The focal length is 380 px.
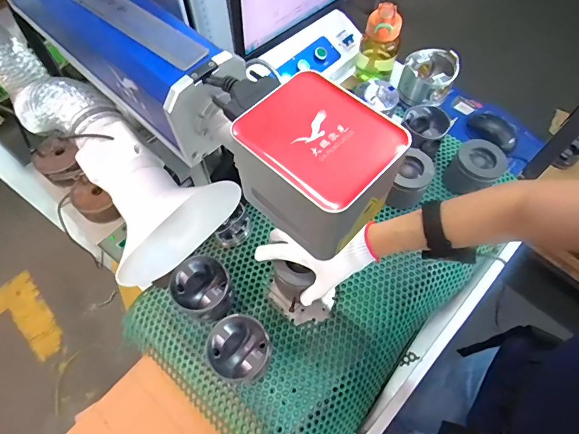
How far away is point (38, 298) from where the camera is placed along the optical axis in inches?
56.58

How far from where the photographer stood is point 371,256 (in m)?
0.521

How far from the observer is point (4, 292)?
148.7 centimetres

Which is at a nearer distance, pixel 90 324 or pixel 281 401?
pixel 281 401

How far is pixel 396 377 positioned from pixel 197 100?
585 millimetres

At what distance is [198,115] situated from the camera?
0.388 metres

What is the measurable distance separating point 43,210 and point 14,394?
985 millimetres

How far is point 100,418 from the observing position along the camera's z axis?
1235 mm

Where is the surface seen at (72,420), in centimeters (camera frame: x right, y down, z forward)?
(-72.4, 68.0, 128.0)

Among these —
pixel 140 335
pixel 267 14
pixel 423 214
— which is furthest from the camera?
pixel 140 335

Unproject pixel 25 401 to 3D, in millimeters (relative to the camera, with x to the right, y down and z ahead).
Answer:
(-888, 622, 1291)

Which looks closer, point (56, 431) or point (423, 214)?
point (423, 214)

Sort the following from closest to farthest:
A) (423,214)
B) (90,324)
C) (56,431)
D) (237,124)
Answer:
(237,124), (423,214), (56,431), (90,324)

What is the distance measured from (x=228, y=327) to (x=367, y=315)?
0.759ft

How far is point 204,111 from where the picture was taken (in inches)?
15.25

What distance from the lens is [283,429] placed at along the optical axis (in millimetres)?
555

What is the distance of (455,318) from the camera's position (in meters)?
0.716

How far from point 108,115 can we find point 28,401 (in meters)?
1.254

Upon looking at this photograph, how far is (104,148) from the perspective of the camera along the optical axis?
0.488 m

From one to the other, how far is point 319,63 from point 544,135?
179.1cm

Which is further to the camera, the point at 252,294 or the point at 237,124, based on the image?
the point at 252,294

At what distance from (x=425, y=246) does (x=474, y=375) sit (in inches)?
10.39

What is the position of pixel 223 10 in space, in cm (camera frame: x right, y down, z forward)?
(-8.8, -27.9, 51.6)
